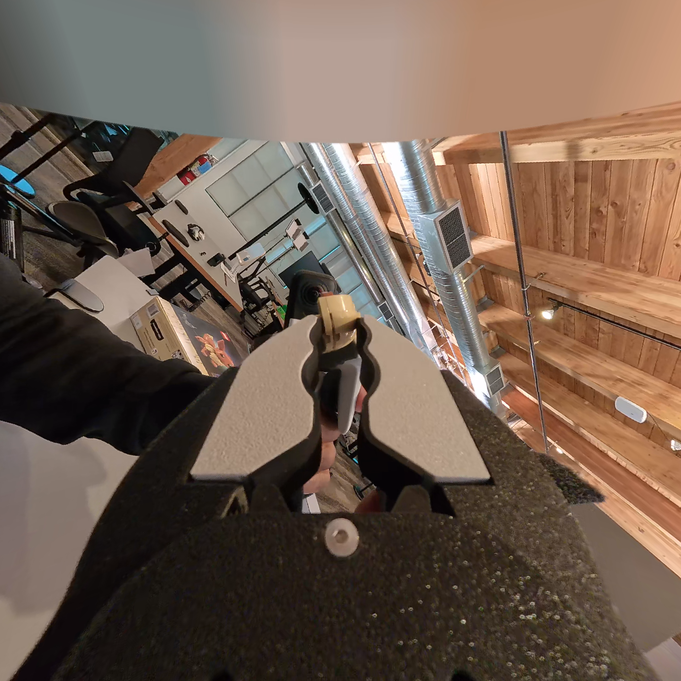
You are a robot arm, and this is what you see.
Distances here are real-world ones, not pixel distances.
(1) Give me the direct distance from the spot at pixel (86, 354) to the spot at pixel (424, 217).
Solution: 3.158 metres
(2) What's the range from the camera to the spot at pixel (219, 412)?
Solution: 0.078 metres
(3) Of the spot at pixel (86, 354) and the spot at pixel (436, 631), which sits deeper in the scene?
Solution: the spot at pixel (86, 354)
